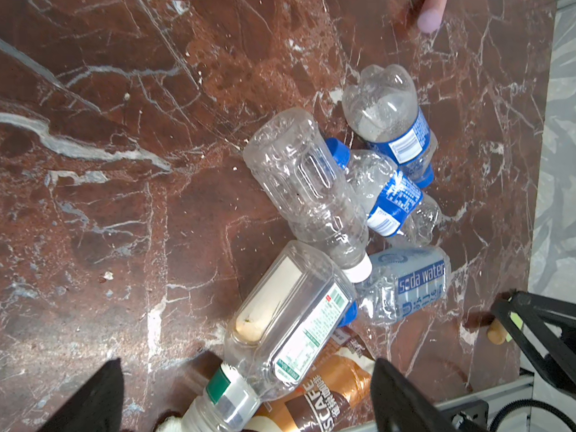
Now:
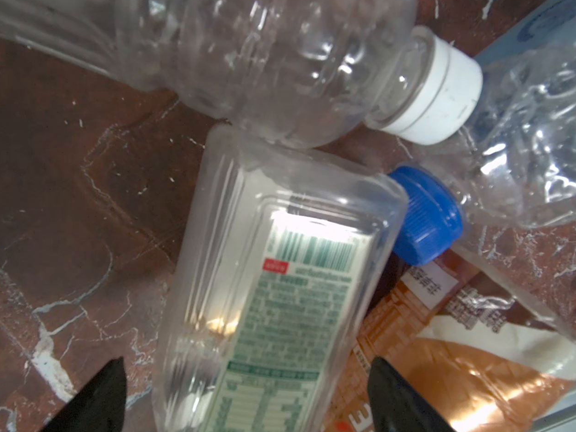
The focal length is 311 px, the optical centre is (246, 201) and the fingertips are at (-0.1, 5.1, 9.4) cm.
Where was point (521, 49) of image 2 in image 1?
[380, 264]
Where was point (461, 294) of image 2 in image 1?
[351, 341]
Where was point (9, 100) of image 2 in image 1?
[215, 183]
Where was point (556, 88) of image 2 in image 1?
[389, 280]
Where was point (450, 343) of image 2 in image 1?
[346, 358]
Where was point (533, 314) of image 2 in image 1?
[371, 354]
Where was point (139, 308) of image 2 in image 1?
[213, 306]
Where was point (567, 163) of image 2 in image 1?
[386, 305]
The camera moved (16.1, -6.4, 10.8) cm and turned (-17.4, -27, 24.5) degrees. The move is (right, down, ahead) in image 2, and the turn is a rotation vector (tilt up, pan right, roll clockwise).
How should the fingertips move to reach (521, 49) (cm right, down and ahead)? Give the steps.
Match in image 1: (380, 264)
Lens distortion: small
Corrected for the turn = (380, 264) rotated by (17.4, 27, -24.5) degrees = (621, 44)
Shift in x = 621 − 521 = 100 px
Pixels from centre = 621 − 246 = 375 px
Depth = (focal length × move right − pixels from centre × move ahead) ÷ shift = (311 × 16.1 − 375 × 10.8) ÷ 100 = (5007.1 − 4050) ÷ 100 = 957.1 ÷ 100 = 9.6 cm
Right of the camera ≈ 8.5 cm
Down from the camera ≈ -4.4 cm
Offset = (right, down, depth) − fingertips = (8.5, -4.4, 9.6) − (-0.1, 5.1, 9.4) = (8.6, -9.5, 0.2) cm
Between the fingers? no
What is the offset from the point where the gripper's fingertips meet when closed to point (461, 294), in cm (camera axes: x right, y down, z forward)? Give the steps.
Match in image 1: (351, 341)
Lens distortion: small, but non-square pixels can throw off triangulation
Depth by eye ≈ 10.6 cm
Right of the camera ≈ 7.4 cm
Down from the camera ≈ 3.0 cm
Offset = (right, down, depth) − fingertips = (7.4, 3.0, 10.6) − (-0.1, 5.1, 9.4) = (7.5, -2.1, 1.2) cm
Between the fingers? no
